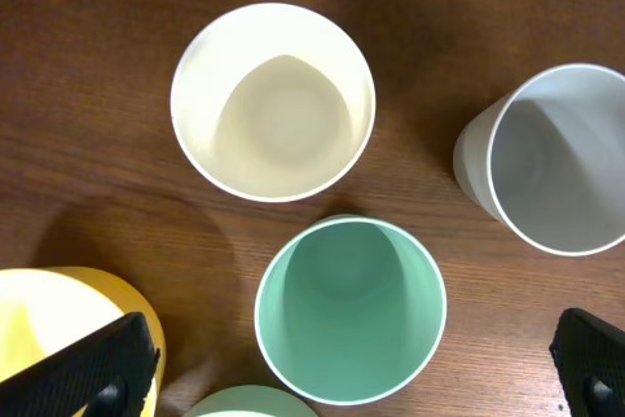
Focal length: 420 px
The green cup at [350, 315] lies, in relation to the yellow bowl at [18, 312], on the right side of it in the image.
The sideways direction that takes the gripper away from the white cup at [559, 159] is left.
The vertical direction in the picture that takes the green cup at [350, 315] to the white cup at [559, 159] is up.
